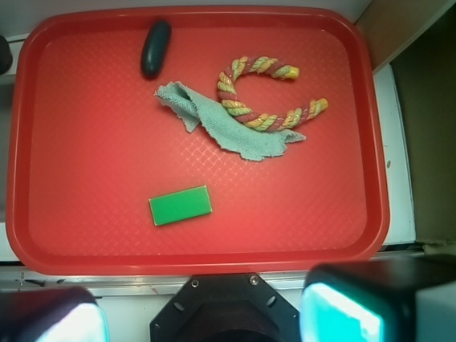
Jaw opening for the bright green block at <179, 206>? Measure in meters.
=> Around 0.028 m
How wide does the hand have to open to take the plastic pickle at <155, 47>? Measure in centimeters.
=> Around 2.4 cm
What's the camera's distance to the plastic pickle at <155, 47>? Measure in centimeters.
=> Around 27.0 cm
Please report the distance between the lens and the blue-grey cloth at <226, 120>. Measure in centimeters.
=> Around 26.3 cm
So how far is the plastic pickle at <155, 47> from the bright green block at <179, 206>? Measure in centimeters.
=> Around 16.7 cm
